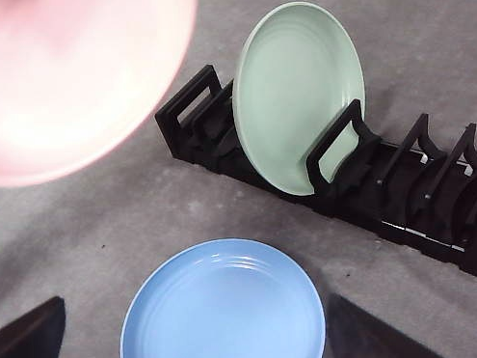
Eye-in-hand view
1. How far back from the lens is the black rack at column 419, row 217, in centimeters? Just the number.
42.6
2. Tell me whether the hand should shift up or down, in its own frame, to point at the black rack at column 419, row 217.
down
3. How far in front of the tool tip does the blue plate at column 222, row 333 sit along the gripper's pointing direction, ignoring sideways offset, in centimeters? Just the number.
24.9
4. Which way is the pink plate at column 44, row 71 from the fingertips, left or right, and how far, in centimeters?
11.2 left
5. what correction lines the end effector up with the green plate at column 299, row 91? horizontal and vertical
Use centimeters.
11.4 right and 1.6 up
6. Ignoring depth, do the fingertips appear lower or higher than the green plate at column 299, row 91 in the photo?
lower
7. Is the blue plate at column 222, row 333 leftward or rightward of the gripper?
right
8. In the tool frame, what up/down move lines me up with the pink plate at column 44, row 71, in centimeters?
4.7 up
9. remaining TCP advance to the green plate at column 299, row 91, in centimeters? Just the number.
38.9
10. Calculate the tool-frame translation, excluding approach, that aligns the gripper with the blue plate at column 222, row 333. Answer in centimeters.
2.6 right and 20.0 down
